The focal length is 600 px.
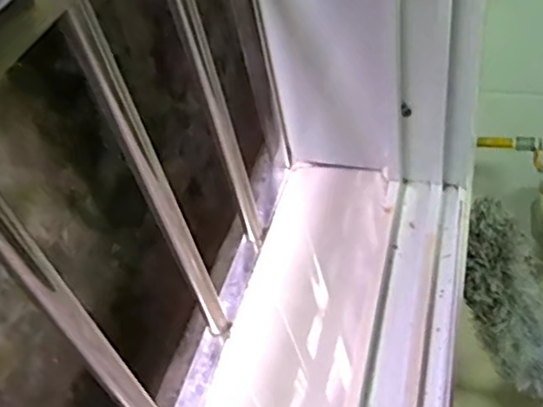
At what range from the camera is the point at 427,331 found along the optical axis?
510 mm

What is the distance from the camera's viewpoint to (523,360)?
0.987 m

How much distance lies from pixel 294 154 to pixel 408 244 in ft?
0.579

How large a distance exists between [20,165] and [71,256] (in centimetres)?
23.5

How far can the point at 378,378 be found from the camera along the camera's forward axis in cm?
49.6

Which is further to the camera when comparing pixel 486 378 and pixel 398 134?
pixel 486 378

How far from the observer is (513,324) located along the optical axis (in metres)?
0.942

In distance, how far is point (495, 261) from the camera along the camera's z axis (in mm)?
887

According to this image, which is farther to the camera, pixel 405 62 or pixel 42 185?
pixel 42 185

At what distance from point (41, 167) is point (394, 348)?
2.680 feet

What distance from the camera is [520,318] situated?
0.939m

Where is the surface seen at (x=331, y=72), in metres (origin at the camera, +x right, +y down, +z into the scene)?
(0.060, -0.129, 0.578)

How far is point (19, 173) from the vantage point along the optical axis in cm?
109.5

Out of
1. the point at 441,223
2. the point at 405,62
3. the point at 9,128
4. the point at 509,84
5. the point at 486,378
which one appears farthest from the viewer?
the point at 486,378

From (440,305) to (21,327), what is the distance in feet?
2.698

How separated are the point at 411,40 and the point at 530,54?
74.5 centimetres

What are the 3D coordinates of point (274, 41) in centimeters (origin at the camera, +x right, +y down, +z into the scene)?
(0.4, -15.7, 57.0)

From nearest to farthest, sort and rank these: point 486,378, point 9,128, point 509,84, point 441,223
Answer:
point 441,223 → point 9,128 → point 509,84 → point 486,378

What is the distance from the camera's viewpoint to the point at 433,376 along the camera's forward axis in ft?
1.590

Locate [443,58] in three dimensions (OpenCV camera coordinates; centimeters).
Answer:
(15.1, -12.7, 50.2)

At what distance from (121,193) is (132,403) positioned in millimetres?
966

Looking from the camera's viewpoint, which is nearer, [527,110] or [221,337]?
[221,337]

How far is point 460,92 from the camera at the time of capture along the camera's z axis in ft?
1.744
